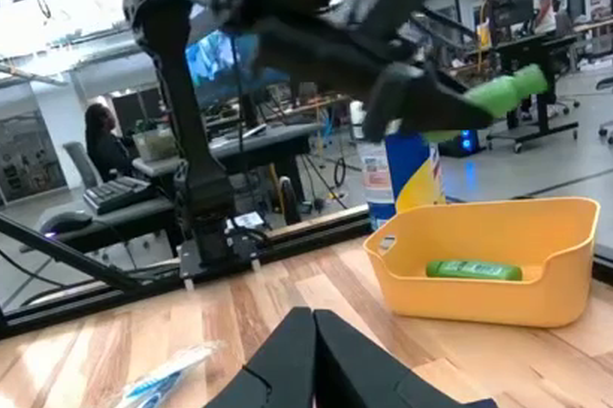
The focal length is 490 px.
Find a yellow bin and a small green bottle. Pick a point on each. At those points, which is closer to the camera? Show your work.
Yellow bin: pixel (533, 235), depth ≈ 51.8 cm
Small green bottle: pixel (497, 94), depth ≈ 41.0 cm
Depths: 41.0 < 51.8
Closer: small green bottle
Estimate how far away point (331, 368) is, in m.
0.083
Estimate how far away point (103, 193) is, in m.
1.303
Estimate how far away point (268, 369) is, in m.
0.074
